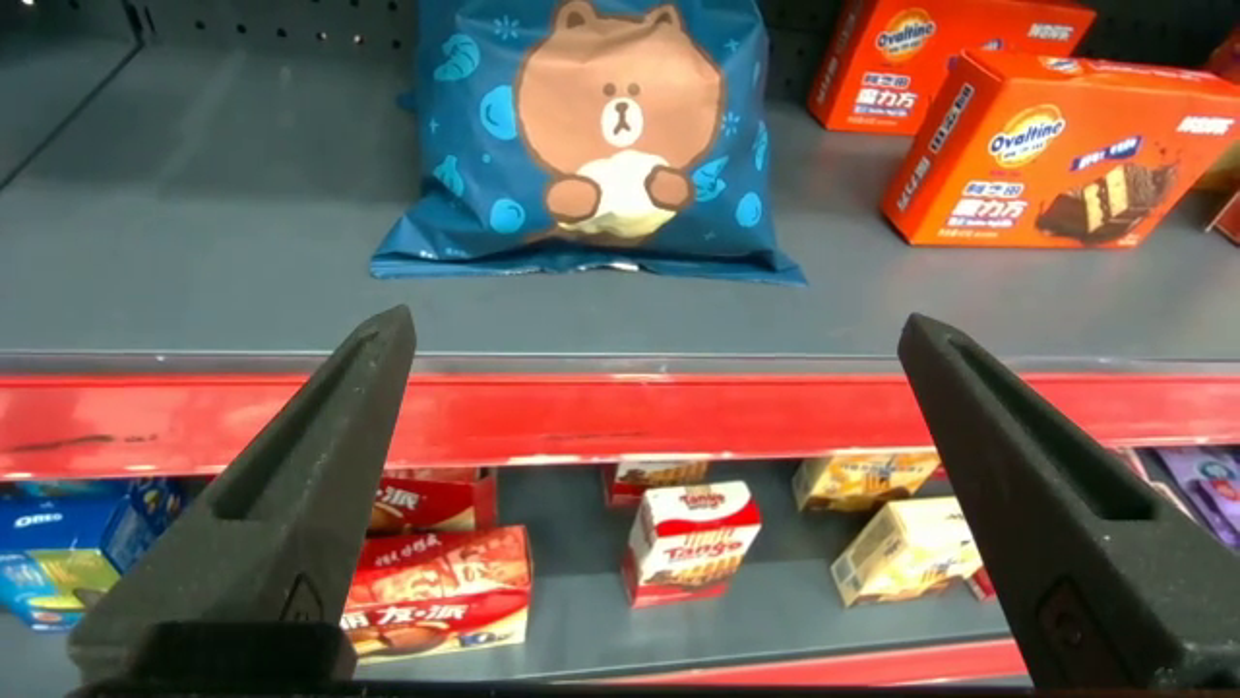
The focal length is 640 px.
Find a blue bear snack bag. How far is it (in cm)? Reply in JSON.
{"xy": [591, 126], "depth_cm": 28.1}
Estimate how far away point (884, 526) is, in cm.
61.3
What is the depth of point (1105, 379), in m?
0.332
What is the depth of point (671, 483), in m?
0.676
